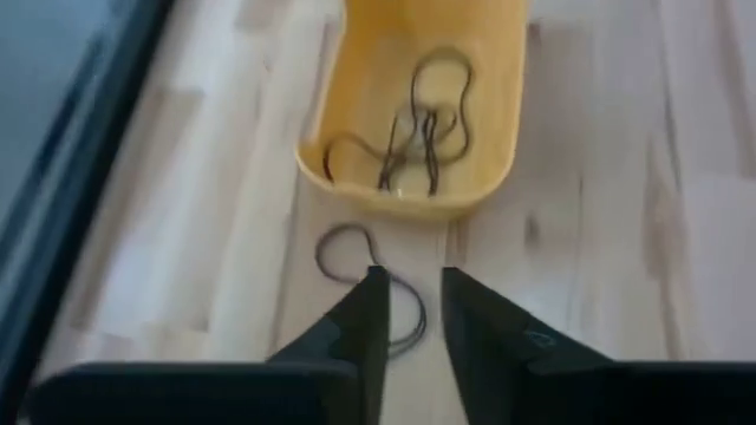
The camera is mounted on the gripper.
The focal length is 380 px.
Question: I want to know the distance between the gripper fingertips and the yellow basket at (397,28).
1. 67.4 cm
2. 11.9 cm
3. 37.8 cm
4. 21.2 cm
Answer: 4.

